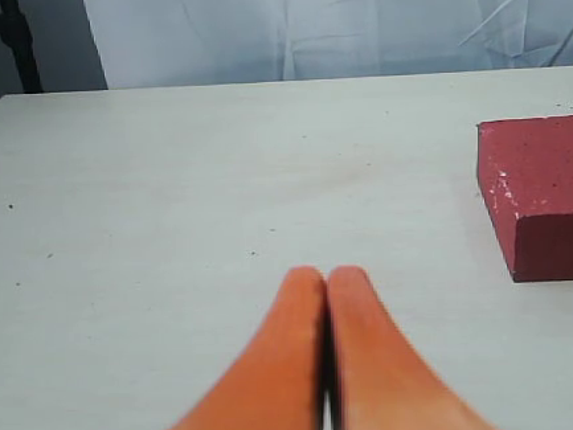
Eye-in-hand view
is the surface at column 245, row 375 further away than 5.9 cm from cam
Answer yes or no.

yes

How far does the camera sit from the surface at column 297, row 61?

Its depth is about 72.8 cm.

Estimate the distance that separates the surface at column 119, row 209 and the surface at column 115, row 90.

Estimated: 25.0 cm.

